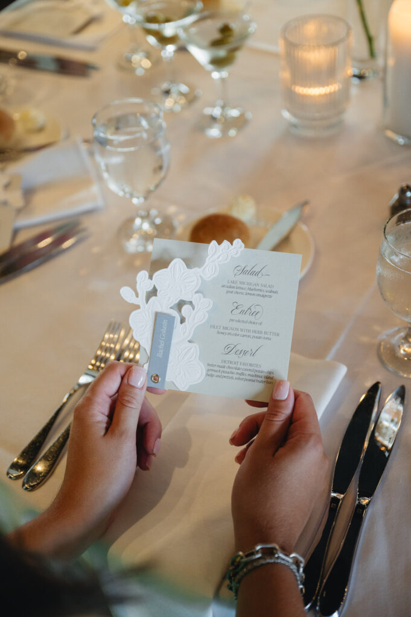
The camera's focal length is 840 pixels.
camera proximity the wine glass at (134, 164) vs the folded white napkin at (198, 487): folded white napkin
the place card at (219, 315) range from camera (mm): 626
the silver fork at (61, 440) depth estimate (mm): 691
